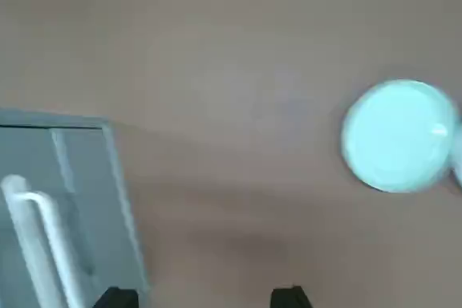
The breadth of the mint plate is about 187 millimetres.
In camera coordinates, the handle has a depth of 346 millimetres.
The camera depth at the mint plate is 537 millimetres.
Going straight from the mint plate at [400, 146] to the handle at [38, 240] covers 566 millimetres.
